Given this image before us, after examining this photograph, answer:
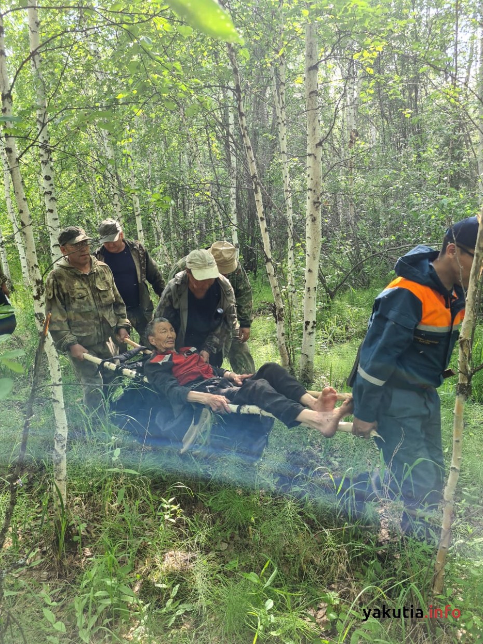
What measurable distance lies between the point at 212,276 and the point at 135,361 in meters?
1.02

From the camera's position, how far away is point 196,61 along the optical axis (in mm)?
5820

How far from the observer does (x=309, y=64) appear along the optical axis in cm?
359

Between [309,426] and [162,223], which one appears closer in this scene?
[309,426]

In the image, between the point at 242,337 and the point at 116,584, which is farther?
the point at 242,337

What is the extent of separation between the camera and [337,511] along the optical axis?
2574 millimetres

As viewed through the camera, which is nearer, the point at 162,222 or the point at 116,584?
the point at 116,584

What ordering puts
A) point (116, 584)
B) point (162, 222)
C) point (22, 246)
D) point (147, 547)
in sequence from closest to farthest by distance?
point (116, 584), point (147, 547), point (22, 246), point (162, 222)

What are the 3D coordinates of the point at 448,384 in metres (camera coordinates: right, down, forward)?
(2.22, 0.67, 4.25)

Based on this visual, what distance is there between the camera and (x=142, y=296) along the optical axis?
15.9 ft

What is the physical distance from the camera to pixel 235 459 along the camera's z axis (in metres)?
3.09

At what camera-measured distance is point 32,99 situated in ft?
21.4

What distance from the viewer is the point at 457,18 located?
834cm

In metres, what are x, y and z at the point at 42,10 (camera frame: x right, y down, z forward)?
(-2.67, -4.19, 5.34)

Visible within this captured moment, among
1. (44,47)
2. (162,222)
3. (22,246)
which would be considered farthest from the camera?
(162,222)

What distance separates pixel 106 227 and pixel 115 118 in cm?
149

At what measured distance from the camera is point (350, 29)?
146 inches

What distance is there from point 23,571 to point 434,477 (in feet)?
8.19

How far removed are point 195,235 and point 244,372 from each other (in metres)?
5.92

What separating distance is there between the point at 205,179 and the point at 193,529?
5.92m

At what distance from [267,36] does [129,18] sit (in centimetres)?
210

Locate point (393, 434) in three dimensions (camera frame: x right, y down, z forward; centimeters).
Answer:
(90, 66, 234)

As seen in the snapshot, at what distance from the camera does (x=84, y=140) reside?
899 cm
